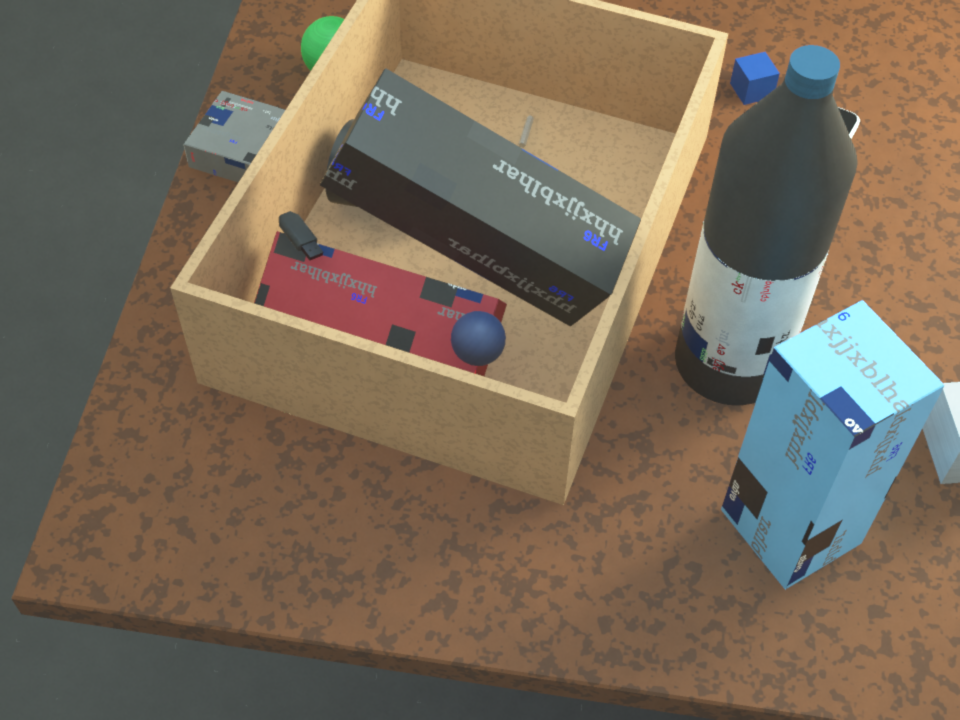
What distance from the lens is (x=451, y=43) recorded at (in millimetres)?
1212

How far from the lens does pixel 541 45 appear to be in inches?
46.26

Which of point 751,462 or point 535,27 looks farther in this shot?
point 535,27

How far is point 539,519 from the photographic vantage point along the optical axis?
97.9 centimetres

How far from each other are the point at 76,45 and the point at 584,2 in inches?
50.16

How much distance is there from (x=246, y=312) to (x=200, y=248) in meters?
0.069

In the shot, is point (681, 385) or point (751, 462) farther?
point (681, 385)

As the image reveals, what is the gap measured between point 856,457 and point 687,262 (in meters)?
0.342

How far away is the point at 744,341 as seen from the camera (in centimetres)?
96.9

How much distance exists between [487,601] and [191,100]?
134.9 cm

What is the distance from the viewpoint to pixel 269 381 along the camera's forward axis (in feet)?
3.281

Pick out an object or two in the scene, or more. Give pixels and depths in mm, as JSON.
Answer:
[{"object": "ball", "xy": [478, 338], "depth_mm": 950}, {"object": "plug", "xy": [300, 235], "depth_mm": 1008}]

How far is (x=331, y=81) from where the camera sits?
1097 mm

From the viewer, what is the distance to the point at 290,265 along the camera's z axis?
3.347 ft

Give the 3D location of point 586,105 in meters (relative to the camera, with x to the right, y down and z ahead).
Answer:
(0.096, -0.230, 1.212)

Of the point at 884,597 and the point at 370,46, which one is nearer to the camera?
the point at 884,597

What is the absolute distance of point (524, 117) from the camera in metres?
1.209

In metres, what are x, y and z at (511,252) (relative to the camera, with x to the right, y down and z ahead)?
(0.022, -0.076, 0.946)
